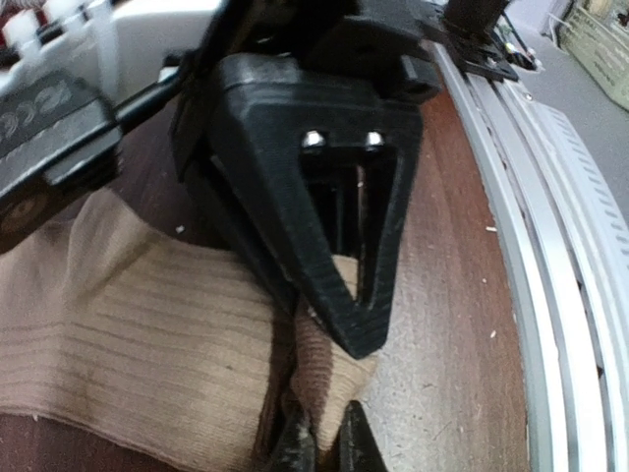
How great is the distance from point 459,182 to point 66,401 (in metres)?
0.21

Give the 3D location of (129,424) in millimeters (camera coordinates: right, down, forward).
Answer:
(-69, 63, 91)

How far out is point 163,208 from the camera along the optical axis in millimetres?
140

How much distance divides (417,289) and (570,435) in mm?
103

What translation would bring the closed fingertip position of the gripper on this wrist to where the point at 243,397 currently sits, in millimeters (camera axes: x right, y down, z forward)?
(-28, 0, 9)

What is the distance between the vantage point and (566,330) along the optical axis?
0.13 meters

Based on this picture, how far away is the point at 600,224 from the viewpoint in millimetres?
172

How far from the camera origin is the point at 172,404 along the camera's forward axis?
97mm

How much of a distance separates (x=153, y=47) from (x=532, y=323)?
18.0 cm

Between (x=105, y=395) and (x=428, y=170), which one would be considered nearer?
(x=105, y=395)

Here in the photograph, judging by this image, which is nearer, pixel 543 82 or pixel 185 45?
pixel 185 45

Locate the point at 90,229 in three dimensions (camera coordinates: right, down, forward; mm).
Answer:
(-105, -7, 124)

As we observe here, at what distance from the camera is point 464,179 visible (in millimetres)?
175

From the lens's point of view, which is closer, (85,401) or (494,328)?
(85,401)

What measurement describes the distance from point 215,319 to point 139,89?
0.08 m

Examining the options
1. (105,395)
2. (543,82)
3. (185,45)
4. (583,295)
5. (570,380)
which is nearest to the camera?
(185,45)

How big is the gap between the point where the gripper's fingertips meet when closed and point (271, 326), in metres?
0.04

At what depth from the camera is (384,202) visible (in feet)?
0.32

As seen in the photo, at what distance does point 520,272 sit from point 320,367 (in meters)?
0.12

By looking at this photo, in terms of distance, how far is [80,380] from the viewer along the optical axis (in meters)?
0.09

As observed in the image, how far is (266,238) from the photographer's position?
0.270 feet

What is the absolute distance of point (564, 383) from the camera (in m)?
0.12

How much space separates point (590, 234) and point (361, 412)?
0.627 ft

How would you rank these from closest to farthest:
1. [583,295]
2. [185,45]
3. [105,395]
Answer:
1. [185,45]
2. [105,395]
3. [583,295]

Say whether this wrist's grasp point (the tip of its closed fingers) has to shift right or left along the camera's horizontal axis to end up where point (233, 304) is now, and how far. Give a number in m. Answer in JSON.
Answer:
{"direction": "left", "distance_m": 0.034}

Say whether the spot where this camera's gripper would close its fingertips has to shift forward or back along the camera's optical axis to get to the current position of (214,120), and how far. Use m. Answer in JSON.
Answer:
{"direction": "back", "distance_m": 0.022}

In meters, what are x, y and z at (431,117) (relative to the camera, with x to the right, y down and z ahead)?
(0.073, -0.086, 0.204)
